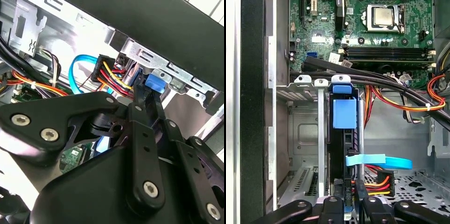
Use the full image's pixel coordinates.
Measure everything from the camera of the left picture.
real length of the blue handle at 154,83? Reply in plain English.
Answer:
The longest side of the blue handle at 154,83 is approximately 0.6 inches.
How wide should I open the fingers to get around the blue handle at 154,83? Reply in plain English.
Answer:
The real-world width of the blue handle at 154,83 is close to 0.4 inches.
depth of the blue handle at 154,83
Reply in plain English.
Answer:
The camera is separated from the blue handle at 154,83 by 5.9 inches.
